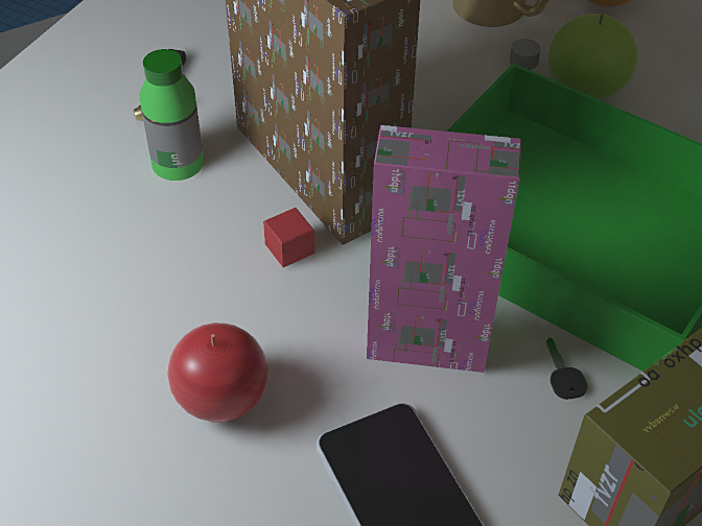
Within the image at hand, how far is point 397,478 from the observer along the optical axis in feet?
2.310

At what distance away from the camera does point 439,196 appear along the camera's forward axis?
25.22 inches

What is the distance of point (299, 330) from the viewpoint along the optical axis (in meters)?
0.794

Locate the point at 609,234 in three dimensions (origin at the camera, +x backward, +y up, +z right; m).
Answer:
(-0.858, 0.023, 0.209)

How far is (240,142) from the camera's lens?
92.9 cm

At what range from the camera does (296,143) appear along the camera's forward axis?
0.841 meters

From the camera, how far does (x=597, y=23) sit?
0.928m

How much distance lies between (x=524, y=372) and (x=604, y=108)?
25.5 cm

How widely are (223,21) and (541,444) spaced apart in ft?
1.780

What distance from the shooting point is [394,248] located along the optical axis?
682 mm

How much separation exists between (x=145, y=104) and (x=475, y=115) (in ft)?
0.897

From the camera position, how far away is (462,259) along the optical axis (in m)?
0.681

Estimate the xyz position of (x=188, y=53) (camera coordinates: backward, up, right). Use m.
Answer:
(-1.009, 0.200, -0.155)

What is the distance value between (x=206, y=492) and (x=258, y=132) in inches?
12.96

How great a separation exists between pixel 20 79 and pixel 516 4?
1.559ft

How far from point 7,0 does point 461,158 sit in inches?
76.49

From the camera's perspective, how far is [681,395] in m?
0.641

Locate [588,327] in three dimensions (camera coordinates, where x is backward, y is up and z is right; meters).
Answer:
(-0.778, -0.047, 0.174)
